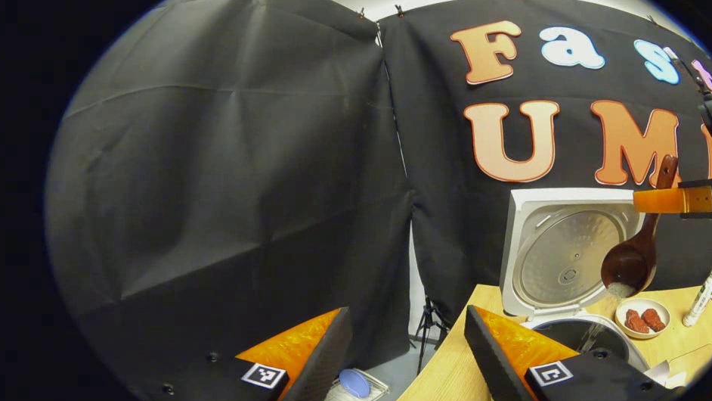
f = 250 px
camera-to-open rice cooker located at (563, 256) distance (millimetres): 256
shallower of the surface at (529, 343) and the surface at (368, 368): surface at (529, 343)
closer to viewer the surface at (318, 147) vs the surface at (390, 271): surface at (318, 147)
